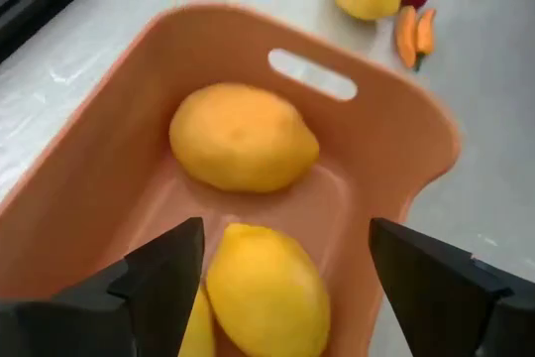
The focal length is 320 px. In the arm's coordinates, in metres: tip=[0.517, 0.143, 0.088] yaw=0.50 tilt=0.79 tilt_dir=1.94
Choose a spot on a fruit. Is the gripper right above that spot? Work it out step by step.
Fruit: pixel (266, 284)
Going straight down, the gripper lands at: (273, 255)
Offset right in the image ~ -0.003 m
Offset up in the image ~ -0.012 m
Image right, in the arm's axes = (cos(yaw), sin(yaw)) = (cos(0.50), sin(0.50)) = (0.878, 0.479)
Image up, in the arm's axes = (-sin(yaw), cos(yaw)) = (-0.479, 0.878)
Move = offset right * image right + offset up * image up = -0.003 * (0.878, 0.479) + (-0.012) * (-0.479, 0.878) = (0.003, -0.012) m
Target = tip + move = (0.517, 0.143) + (0.003, -0.012) = (0.520, 0.131) m
Distance to move = sqrt(0.003**2 + (-0.012)**2) = 0.012 m
Lined up (within 0.02 m)? 0.012 < 0.02, so yes
